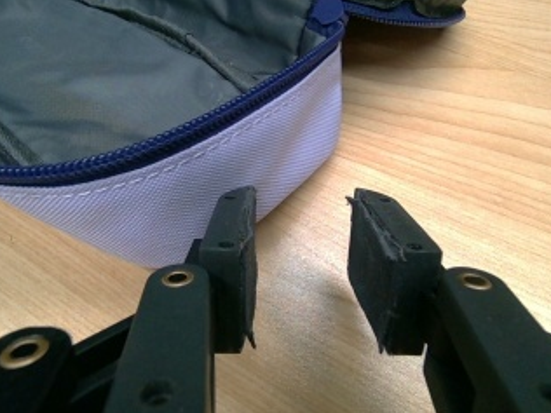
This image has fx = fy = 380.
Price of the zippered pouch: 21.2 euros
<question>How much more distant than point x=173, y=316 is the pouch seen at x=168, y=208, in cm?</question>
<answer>About 3.0 centimeters.</answer>
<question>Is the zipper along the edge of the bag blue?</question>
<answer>Yes, the zipper is dark blue.</answer>
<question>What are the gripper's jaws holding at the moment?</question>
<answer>Nothing, they're open and empty</answer>
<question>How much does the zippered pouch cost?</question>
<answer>The zippered pouch costs 21.2 euros.</answer>
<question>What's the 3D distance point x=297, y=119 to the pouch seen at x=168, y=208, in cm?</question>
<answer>About 4.0 centimeters.</answer>
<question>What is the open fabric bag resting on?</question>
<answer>The bag is resting on a surface with a light wood grain.</answer>
